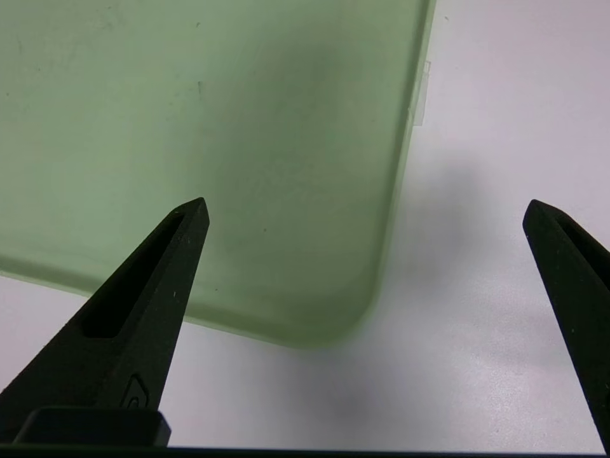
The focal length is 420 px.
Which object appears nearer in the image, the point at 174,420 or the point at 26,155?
the point at 174,420

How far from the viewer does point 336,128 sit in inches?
8.04

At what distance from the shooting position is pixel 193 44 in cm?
22.3

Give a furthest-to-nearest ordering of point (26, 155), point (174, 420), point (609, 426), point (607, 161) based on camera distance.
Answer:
point (26, 155) > point (174, 420) > point (607, 161) > point (609, 426)

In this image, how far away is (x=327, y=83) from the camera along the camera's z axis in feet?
0.680

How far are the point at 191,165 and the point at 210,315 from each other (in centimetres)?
7.7

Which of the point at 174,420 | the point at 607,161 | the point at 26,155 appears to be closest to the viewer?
the point at 607,161

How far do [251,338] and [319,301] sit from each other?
0.124 feet

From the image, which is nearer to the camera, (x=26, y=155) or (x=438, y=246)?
(x=438, y=246)

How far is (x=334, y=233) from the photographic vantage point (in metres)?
0.199

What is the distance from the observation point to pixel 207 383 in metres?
0.208

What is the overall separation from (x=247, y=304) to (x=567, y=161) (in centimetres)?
16.5

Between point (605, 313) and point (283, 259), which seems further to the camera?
point (283, 259)

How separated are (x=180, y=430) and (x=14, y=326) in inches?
4.29

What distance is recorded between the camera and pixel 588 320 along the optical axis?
0.089 m

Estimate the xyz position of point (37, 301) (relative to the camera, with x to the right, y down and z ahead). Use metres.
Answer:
(-0.144, 0.039, 0.230)

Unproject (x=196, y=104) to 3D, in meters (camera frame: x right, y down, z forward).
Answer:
(-0.056, -0.065, 0.219)

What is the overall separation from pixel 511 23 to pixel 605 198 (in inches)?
3.71

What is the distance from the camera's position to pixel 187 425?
20.8 centimetres

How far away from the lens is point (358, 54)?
8.11 inches

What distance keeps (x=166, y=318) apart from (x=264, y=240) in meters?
0.111

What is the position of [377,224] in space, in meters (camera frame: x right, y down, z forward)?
(0.035, -0.002, 0.196)

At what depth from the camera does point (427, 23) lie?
7.89 inches
